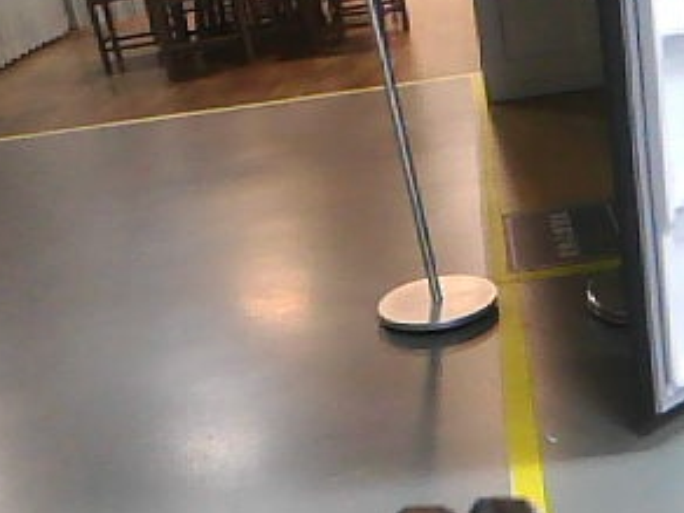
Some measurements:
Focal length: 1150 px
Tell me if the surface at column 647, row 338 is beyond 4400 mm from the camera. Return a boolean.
False
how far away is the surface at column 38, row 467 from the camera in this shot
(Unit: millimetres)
The distance from the camera to the surface at column 38, row 467 is 2167 mm.
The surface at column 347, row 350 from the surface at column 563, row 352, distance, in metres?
Taking depth into account, the surface at column 347, row 350 and the surface at column 563, row 352 are 0.467 m apart.
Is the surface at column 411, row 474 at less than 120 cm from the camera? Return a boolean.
False
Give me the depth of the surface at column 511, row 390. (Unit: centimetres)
Seen from the camera, the surface at column 511, row 390 lies at a depth of 210.8 cm.
